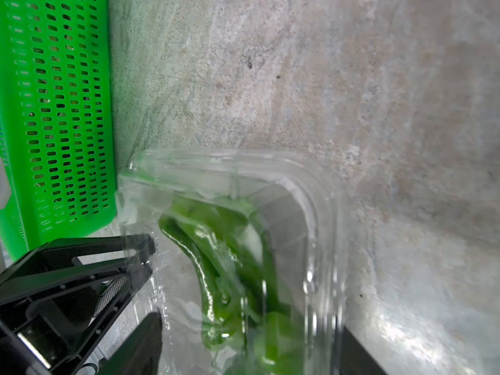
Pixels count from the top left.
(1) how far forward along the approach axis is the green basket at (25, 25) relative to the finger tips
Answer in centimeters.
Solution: approx. 15.1 centimeters
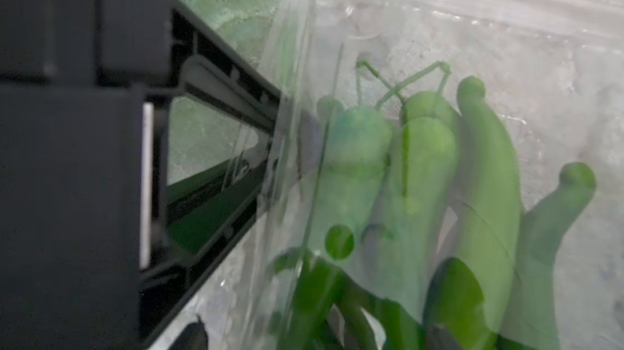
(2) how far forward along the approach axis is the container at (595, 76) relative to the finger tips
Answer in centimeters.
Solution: approx. 11.6 centimeters
